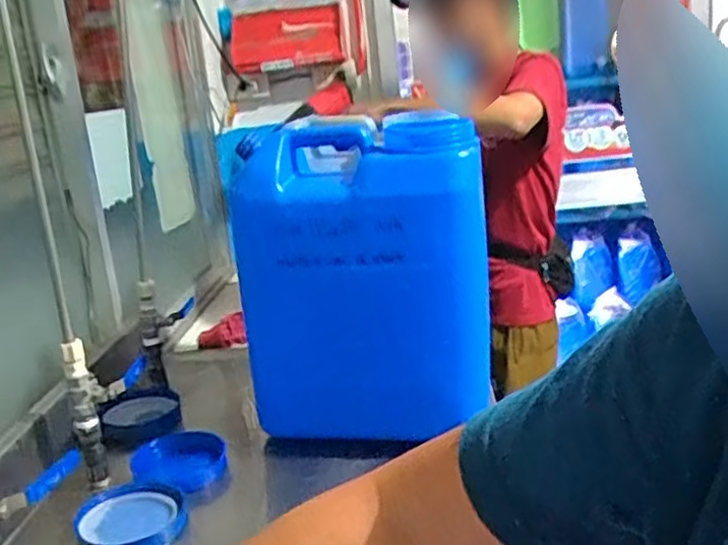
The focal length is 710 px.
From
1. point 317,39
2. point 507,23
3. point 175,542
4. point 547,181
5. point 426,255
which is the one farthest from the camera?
point 317,39

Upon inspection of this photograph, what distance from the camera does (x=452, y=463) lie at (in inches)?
14.21

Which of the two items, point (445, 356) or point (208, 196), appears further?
point (208, 196)

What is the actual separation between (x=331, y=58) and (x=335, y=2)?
0.197 metres

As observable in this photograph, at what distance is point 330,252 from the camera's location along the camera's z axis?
878mm

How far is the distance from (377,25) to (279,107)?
0.370m

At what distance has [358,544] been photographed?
0.367 metres

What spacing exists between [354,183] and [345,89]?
103.0 centimetres

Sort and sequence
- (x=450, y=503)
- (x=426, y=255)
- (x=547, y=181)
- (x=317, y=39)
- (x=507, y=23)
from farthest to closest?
(x=317, y=39) → (x=507, y=23) → (x=547, y=181) → (x=426, y=255) → (x=450, y=503)

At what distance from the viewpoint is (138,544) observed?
0.780 meters

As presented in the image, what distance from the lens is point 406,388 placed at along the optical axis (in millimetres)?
925

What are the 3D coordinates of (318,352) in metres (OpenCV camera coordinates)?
(-0.058, 0.102, 0.912)

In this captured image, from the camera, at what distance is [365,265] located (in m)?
0.879

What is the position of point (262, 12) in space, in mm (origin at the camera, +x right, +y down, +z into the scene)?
(-292, -749, 2056)

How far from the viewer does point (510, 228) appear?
1.525m

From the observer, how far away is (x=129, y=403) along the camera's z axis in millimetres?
1088

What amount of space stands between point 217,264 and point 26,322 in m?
0.731

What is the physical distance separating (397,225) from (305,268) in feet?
0.410

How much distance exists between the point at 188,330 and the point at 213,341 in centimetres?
15.3

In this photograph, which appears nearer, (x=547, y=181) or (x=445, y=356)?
(x=445, y=356)

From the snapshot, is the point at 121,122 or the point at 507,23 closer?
the point at 121,122

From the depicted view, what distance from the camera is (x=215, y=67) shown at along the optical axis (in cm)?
178.9

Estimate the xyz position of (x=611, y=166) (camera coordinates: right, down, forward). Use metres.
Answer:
(0.768, -0.329, 2.211)
